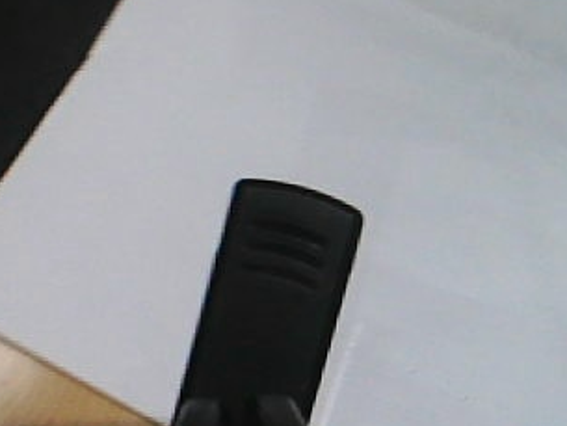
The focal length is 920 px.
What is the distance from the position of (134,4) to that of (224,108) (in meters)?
0.055

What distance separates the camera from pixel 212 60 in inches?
12.99

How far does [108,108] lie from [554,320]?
166 millimetres

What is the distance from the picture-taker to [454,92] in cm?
32.4

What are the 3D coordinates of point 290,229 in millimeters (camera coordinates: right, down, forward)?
(2, 4, 230)

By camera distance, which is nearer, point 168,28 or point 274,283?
point 274,283

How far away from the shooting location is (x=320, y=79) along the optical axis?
326 mm

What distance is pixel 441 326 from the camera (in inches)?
11.53

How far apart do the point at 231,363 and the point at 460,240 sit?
10.7 centimetres

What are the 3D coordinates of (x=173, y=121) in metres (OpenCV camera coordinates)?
(-0.039, -0.032, 0.322)

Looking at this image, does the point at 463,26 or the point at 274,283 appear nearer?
the point at 274,283

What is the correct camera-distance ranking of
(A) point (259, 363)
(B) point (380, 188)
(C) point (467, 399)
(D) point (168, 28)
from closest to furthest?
1. (A) point (259, 363)
2. (C) point (467, 399)
3. (B) point (380, 188)
4. (D) point (168, 28)

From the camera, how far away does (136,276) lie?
30.2 cm

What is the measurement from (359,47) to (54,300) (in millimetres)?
139

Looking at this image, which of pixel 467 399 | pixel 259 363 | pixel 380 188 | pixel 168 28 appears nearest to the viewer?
pixel 259 363

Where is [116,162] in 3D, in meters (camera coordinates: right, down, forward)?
(-0.058, -0.017, 0.316)

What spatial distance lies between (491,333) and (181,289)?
100mm

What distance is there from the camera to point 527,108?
32.1 cm

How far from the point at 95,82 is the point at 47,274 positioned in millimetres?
73

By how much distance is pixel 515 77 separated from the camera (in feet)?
1.070

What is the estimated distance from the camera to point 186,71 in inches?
12.93

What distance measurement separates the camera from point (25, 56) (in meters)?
0.330

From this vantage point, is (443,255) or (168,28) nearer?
(443,255)
